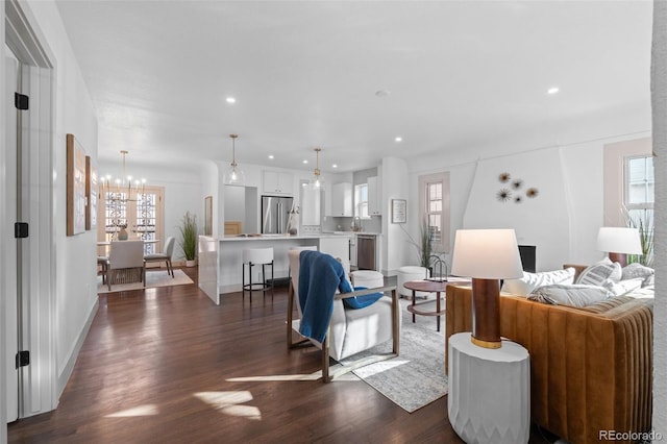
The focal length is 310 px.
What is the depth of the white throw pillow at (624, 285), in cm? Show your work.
Edges: (605, 287), (642, 283)
True size ≈ 29.3 cm
Apparent size = √((642 - 605)² + (287 - 283)²) = 37 px
Distance = focal length × true size / apparent size = 310 × 29.3 / 37 = 245.5 cm
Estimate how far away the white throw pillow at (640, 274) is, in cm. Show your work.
Edges: (622, 269), (653, 278)
True size ≈ 29.1 cm
Apparent size = √((653 - 622)² + (278 - 269)²) = 32 px
Distance = focal length × true size / apparent size = 310 × 29.1 / 32 = 281.9 cm
